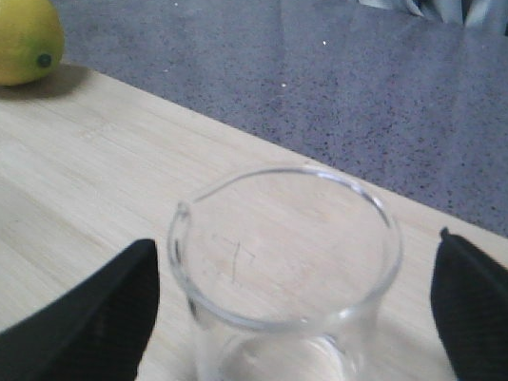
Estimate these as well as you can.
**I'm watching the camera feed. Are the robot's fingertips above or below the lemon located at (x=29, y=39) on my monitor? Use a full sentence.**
In the image, the robot's fingertips are below the lemon located at (x=29, y=39).

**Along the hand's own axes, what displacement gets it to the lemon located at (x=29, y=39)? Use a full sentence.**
To touch the lemon located at (x=29, y=39), the robot must shift its gripper 0.147 meters left, 0.034 meters up and 0.164 meters forward.

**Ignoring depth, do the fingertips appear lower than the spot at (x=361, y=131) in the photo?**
Yes.

